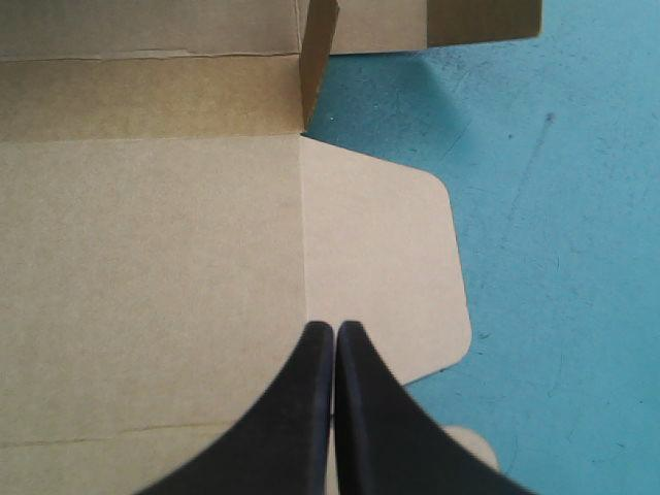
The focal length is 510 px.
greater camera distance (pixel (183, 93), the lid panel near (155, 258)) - Pixel (183, 93).
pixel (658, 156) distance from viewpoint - 14.8 inches.
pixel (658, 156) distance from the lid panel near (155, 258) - 14.1 inches.
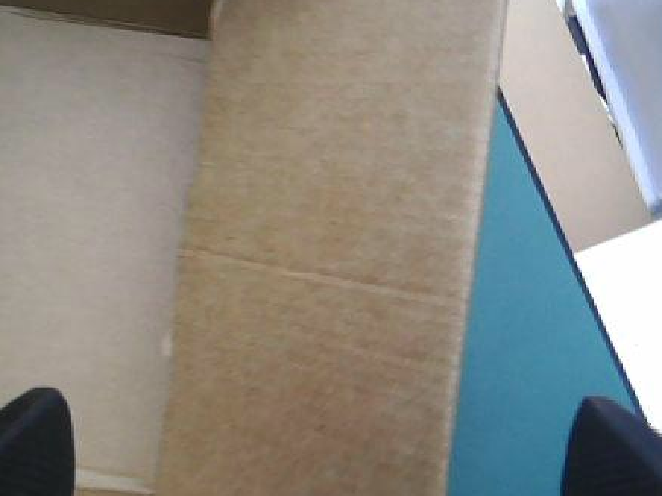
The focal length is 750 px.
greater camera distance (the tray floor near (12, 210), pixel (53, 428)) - The tray floor near (12, 210).
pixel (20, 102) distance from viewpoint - 11.7 inches.
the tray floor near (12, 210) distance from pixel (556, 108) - 12.1 inches.
